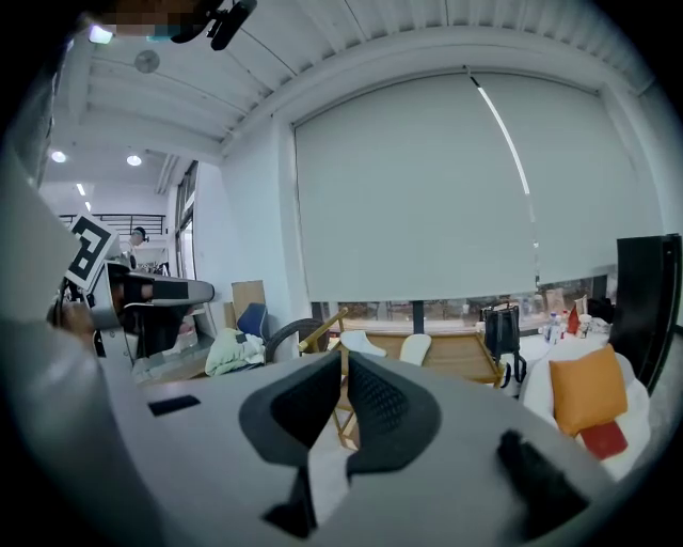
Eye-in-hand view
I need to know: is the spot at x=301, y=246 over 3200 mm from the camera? No
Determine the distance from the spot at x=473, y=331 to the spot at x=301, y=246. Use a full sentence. The spot at x=473, y=331 and the spot at x=301, y=246 are 1584 mm apart.
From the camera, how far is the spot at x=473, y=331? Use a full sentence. The z-distance from the camera to the spot at x=473, y=331 is 1003 mm.
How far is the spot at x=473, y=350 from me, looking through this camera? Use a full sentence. The spot at x=473, y=350 appears at a camera distance of 490 mm.
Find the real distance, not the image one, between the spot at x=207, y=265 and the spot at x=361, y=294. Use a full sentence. distance from the spot at x=207, y=265 to the spot at x=361, y=294 is roughly 2390 mm
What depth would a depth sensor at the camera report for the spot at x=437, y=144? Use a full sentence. Along the camera's viewing axis, the spot at x=437, y=144 is 837 mm out.
